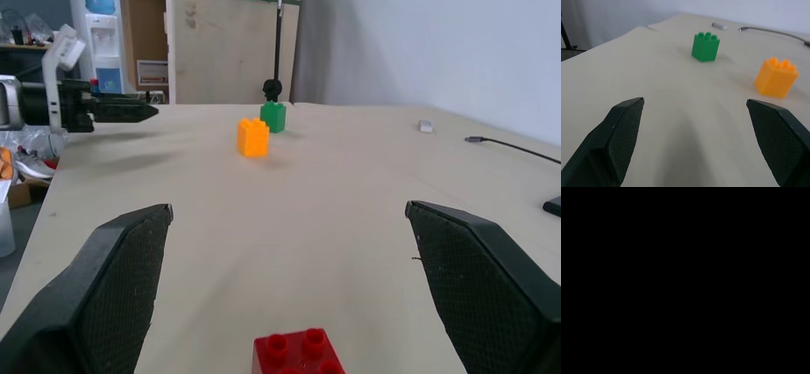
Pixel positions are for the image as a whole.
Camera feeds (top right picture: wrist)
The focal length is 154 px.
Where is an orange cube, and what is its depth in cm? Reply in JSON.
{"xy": [776, 77], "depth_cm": 20.1}
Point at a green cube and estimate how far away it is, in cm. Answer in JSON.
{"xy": [705, 47], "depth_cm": 26.8}
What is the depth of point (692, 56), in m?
0.296
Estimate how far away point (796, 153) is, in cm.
6.0
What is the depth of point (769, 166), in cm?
7.5
